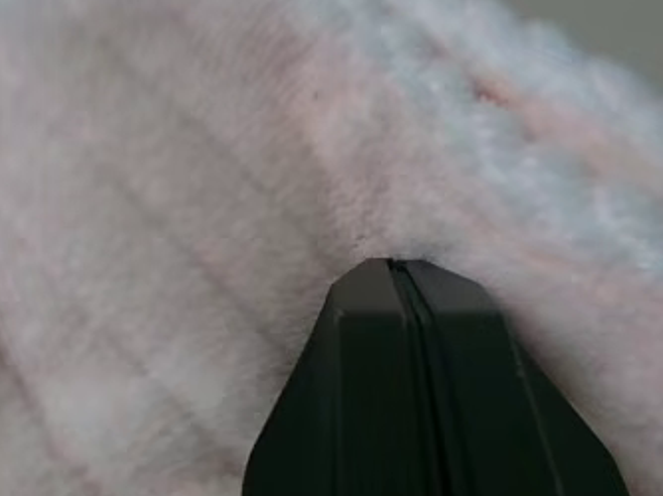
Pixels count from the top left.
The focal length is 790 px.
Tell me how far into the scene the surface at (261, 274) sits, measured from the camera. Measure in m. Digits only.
0.091

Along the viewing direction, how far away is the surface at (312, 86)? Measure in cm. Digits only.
10.1

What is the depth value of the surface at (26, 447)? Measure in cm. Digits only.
8.4

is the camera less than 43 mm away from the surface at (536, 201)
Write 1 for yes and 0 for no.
0

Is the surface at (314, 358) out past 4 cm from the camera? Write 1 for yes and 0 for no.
1

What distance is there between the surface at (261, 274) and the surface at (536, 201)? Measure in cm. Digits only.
3.2

